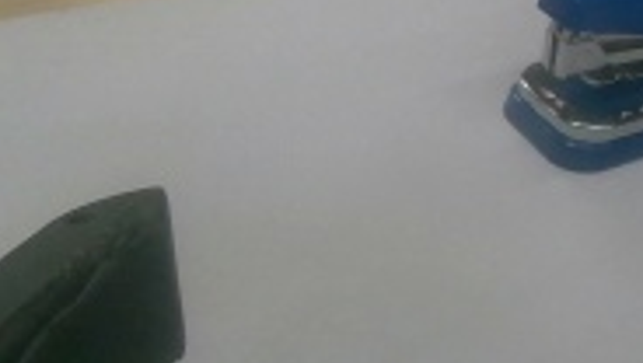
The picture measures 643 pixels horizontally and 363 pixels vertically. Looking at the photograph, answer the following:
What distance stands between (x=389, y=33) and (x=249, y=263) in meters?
0.161

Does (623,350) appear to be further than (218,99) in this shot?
No

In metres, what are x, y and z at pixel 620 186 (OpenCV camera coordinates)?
(0.105, 0.002, 0.254)

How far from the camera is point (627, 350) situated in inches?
7.80

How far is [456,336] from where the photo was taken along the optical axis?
209 mm

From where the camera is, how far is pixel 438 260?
0.234 meters

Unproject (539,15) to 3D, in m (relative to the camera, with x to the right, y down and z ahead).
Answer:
(0.109, -0.083, 0.365)

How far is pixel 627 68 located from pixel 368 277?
12.6 centimetres

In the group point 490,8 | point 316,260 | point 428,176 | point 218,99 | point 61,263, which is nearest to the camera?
point 61,263

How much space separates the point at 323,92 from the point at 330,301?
0.121 metres

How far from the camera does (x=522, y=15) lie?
0.366 m

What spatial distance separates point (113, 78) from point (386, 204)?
0.147m

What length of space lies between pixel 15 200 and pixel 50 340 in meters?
0.223

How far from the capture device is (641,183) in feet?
0.833

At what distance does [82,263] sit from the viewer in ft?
0.254

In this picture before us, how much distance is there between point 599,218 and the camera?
24.2cm

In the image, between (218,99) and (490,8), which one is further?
(490,8)

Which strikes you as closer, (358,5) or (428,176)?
(428,176)

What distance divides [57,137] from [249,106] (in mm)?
72

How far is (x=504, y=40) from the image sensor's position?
1.141 feet

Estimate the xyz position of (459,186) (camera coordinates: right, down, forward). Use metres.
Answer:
(0.049, 0.002, 0.263)

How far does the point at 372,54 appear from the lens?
1.130 feet

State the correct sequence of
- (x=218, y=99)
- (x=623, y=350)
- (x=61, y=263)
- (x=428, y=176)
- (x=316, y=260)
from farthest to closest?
1. (x=218, y=99)
2. (x=428, y=176)
3. (x=316, y=260)
4. (x=623, y=350)
5. (x=61, y=263)
